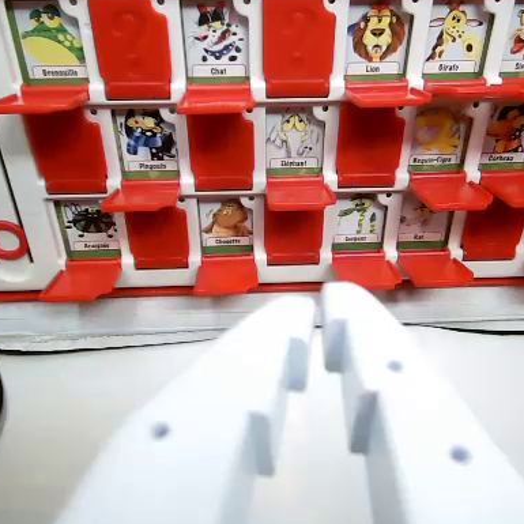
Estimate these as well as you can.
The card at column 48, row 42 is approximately 1.0 in in width.
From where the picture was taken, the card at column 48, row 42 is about 7.1 in away.
